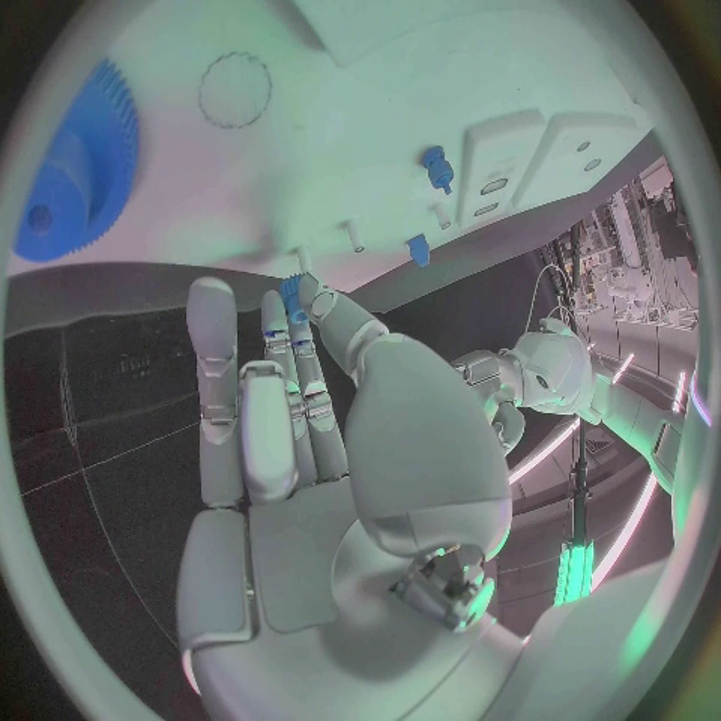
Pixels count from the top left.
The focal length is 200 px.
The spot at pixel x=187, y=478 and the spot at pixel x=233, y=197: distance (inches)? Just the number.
25.0
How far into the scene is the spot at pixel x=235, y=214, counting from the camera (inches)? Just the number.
3.3
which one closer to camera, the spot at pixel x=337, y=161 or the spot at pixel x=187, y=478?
spot at pixel x=337, y=161
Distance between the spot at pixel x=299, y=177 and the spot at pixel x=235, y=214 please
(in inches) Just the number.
1.4
